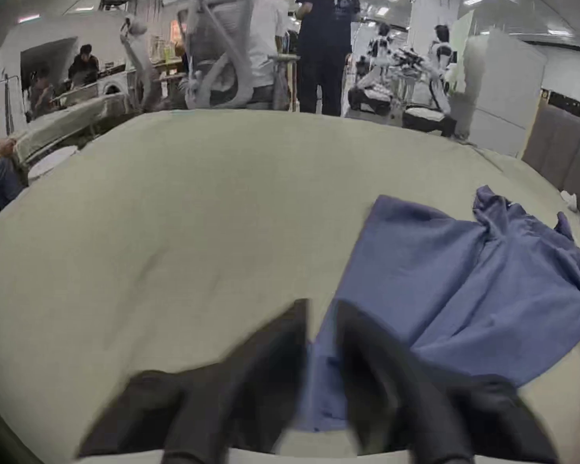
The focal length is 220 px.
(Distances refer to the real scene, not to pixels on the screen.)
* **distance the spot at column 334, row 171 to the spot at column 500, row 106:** 326.6 cm
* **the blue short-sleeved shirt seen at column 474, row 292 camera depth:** 20.8 cm
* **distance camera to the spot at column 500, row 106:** 170.4 cm
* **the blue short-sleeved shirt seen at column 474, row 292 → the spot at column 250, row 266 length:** 27.4 cm
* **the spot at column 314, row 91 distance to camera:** 121.7 cm
